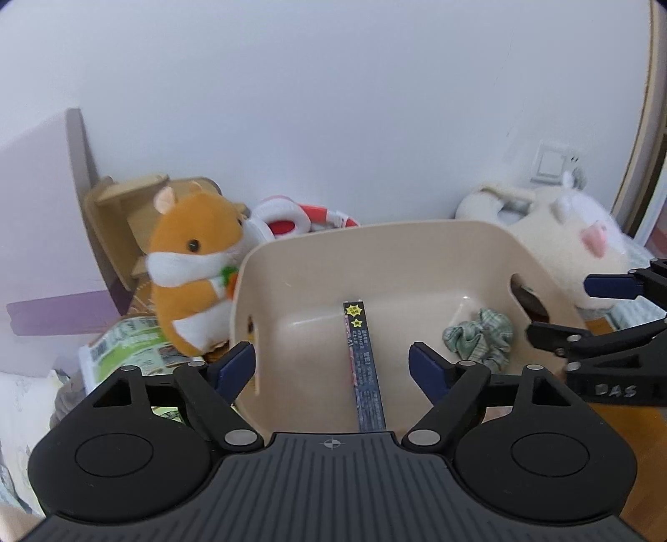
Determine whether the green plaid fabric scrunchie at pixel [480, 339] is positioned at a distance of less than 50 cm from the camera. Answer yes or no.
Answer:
Yes
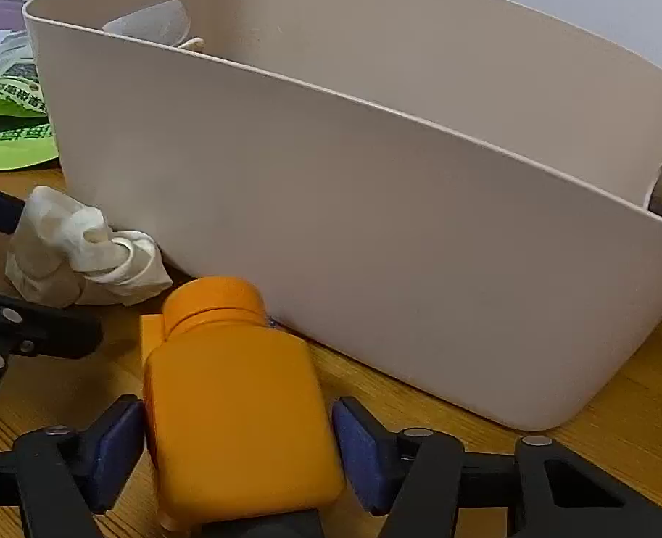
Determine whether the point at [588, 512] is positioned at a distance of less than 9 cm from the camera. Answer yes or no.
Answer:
Yes
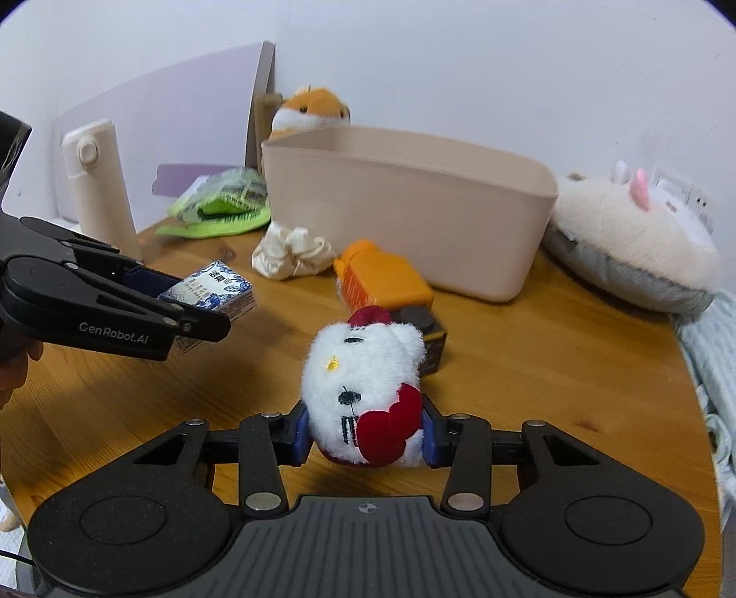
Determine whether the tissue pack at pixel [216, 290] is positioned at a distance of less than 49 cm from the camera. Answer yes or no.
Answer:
Yes
